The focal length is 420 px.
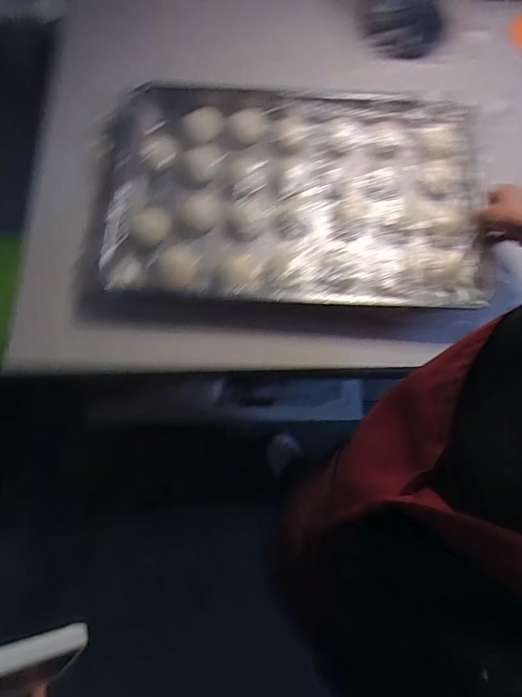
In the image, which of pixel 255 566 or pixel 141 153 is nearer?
pixel 141 153

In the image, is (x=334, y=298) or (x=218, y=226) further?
(x=218, y=226)

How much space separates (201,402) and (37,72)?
94.0 centimetres

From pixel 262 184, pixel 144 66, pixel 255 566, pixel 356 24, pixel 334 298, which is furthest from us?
pixel 255 566

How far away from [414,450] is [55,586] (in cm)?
127.9

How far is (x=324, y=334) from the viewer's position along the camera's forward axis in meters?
0.66

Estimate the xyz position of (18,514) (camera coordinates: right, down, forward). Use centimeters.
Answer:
(-67.9, 46.2, 116.3)

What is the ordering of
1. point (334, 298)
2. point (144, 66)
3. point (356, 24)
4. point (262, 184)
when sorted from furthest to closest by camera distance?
1. point (144, 66)
2. point (356, 24)
3. point (262, 184)
4. point (334, 298)

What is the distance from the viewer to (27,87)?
1.07 meters

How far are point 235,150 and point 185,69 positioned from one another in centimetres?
52.0

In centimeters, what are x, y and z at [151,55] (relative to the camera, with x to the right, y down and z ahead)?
(-26.1, -69.6, 98.8)

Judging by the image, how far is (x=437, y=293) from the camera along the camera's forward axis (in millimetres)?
630

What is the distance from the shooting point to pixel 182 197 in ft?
2.34

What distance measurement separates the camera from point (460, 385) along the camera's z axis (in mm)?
236

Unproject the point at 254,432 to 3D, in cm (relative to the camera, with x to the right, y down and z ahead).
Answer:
(-2.1, 27.8, 137.8)

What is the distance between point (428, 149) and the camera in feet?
2.36

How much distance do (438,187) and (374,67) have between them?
27.9 cm

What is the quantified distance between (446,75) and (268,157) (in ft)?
1.23

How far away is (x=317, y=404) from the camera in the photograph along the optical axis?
1252 millimetres

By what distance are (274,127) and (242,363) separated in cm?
43.0

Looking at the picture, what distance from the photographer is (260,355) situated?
0.65 m

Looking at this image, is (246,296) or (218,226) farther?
(218,226)

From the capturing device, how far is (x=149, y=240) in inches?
26.48
